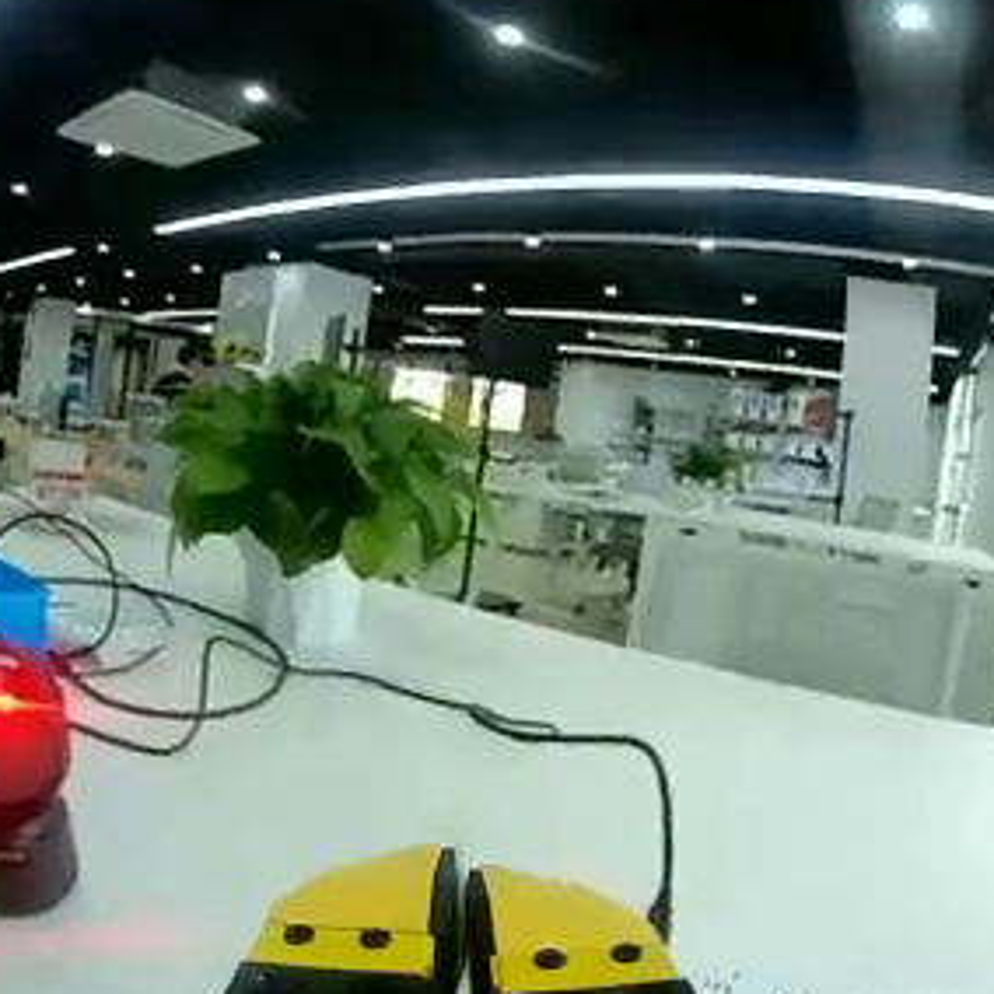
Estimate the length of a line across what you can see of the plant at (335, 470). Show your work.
Actual size ≈ 29.8 cm
Endpoints: (180, 470), (467, 470)
Size in pixels = 467 − 180 = 287 px
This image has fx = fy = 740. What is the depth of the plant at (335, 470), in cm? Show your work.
Distance = focal length × actual size / size in pixels = 740 × 29.8 / 287 = 76.8 cm
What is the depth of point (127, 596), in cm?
87.0
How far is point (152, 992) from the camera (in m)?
0.260
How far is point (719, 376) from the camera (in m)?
4.621
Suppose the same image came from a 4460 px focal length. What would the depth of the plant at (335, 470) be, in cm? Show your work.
Distance = focal length × actual size / size in pixels = 4460 × 29.8 / 287 = 463.1 cm
